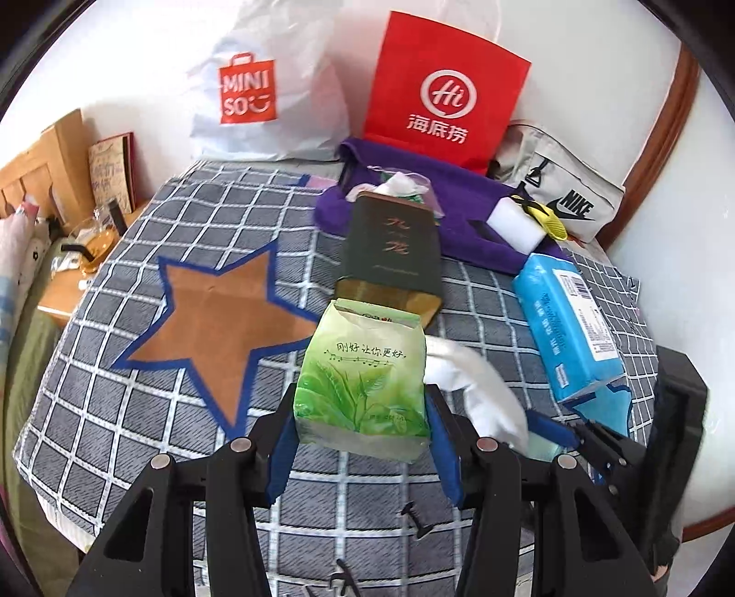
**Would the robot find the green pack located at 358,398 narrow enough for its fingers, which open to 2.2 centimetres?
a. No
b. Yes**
a.

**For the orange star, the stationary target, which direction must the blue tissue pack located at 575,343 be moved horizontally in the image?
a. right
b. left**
b.

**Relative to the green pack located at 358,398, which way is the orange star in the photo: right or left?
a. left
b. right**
a.

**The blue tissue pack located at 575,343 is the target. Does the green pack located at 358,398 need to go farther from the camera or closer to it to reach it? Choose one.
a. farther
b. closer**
a.

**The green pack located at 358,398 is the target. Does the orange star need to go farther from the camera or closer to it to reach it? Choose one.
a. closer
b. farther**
a.

